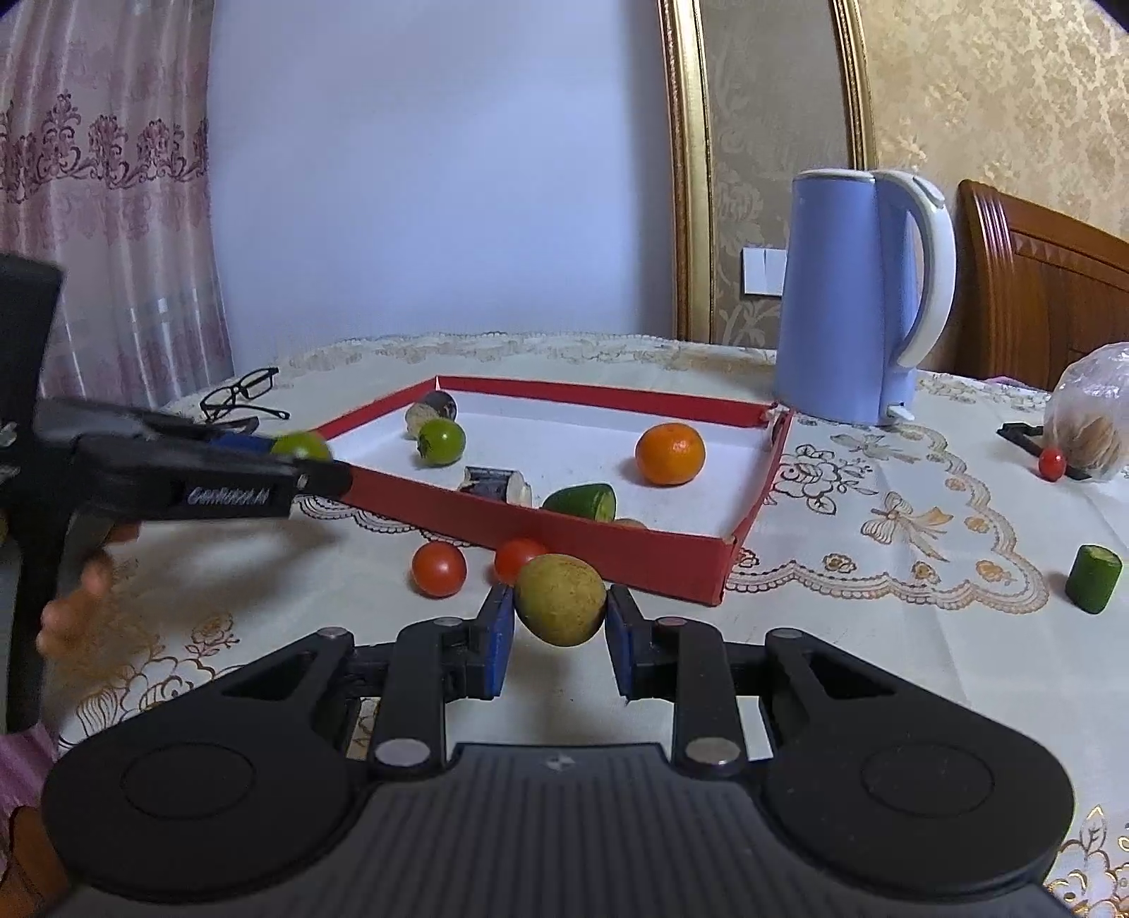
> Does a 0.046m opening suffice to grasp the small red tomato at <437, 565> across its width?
Yep
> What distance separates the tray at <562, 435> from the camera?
Approximately 0.417m
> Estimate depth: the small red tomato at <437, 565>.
Approximately 0.237m
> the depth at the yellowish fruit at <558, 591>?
Approximately 0.129m
